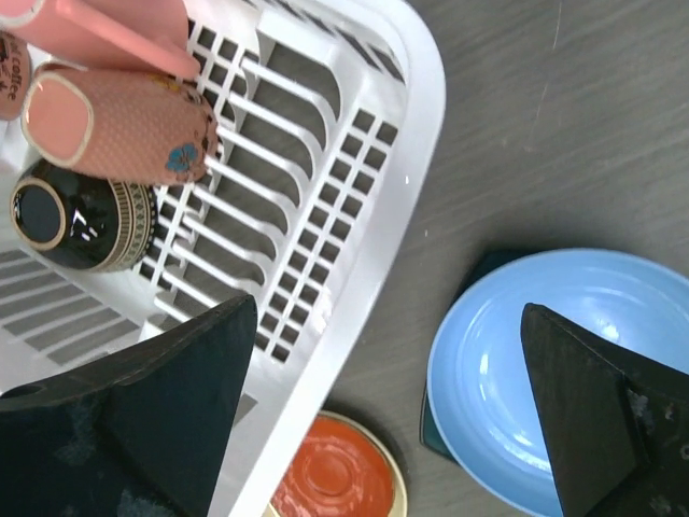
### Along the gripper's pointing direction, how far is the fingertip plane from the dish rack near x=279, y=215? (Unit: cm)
18.0 cm in the pointing direction.

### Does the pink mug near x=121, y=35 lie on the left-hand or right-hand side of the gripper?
I'd say left.

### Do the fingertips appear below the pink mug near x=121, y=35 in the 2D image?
Yes.

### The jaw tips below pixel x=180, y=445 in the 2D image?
No.

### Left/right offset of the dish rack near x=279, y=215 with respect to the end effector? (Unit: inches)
From here, 3.5 in to the left.

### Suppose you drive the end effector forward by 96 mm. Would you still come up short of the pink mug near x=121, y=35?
yes

